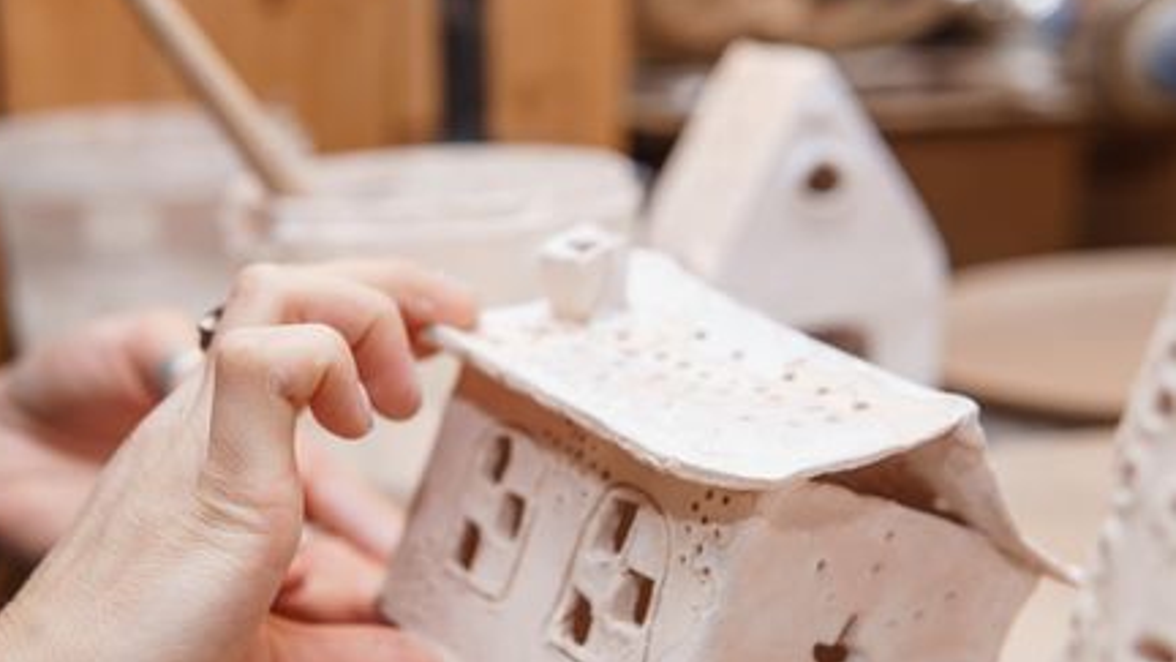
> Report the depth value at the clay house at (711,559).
23.7 inches
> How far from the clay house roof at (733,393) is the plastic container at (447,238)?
9.2 inches
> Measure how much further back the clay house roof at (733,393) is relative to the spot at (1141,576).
3.7 inches
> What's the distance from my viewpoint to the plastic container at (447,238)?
33.4 inches
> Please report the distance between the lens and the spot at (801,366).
25.3 inches
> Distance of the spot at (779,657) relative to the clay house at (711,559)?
1.2 inches
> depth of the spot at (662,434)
23.9 inches
